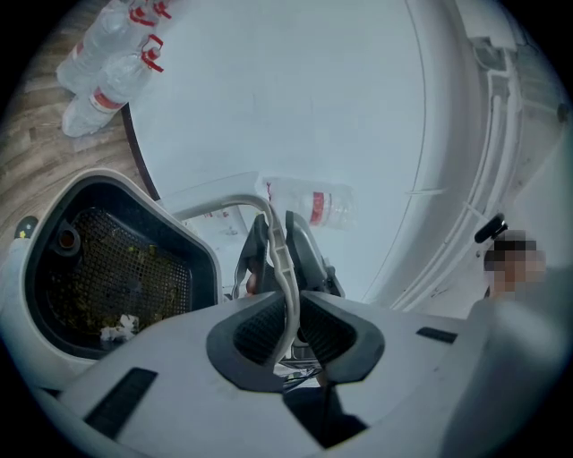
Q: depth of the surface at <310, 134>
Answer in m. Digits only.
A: 0.653
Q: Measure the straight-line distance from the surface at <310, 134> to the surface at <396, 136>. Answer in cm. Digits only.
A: 60.9
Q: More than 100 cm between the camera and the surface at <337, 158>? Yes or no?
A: No.
